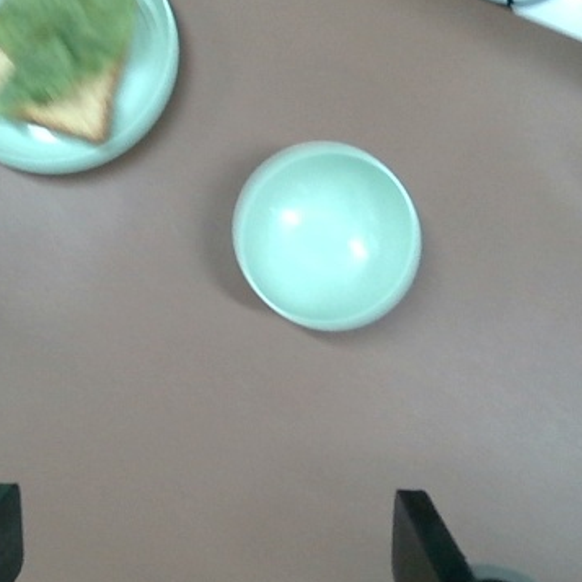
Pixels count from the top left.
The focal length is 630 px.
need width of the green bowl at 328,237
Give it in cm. 14.2cm or so.
